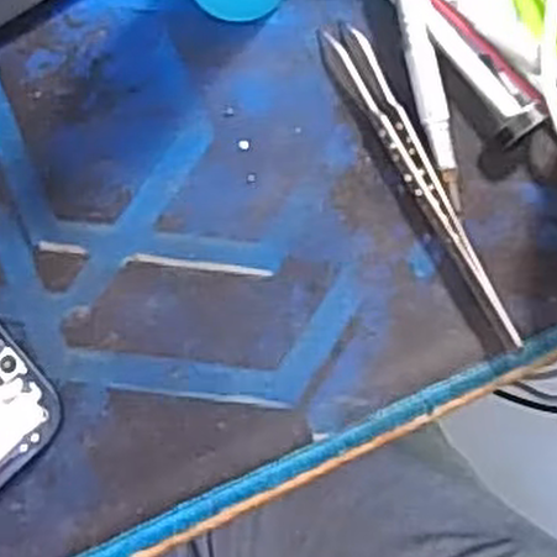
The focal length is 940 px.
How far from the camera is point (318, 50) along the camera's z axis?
31.0cm

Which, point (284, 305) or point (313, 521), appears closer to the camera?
point (284, 305)

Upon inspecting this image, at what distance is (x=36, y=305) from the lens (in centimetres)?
29.0

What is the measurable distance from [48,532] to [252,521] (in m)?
0.281

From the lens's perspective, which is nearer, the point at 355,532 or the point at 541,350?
the point at 541,350

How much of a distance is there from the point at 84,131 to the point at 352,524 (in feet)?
1.004

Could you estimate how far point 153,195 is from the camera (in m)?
0.299

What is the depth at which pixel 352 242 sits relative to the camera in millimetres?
305

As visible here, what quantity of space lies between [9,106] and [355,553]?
0.327 meters

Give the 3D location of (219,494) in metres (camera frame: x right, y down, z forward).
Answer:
(-0.019, 0.064, 0.295)

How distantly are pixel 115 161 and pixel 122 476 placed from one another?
0.318ft

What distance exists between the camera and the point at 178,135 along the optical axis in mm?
303

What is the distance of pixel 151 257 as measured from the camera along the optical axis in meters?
0.297

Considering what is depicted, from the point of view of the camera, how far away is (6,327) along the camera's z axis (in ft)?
0.938

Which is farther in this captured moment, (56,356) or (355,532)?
(355,532)

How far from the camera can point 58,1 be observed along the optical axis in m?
0.303

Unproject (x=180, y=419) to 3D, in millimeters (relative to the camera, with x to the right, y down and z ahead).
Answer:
(-30, 42, 294)

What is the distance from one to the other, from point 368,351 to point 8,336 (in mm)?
112

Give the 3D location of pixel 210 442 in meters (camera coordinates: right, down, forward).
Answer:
(-0.021, 0.049, 0.294)

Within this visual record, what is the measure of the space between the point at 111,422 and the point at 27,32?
0.130 m

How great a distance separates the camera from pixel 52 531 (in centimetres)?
28.7
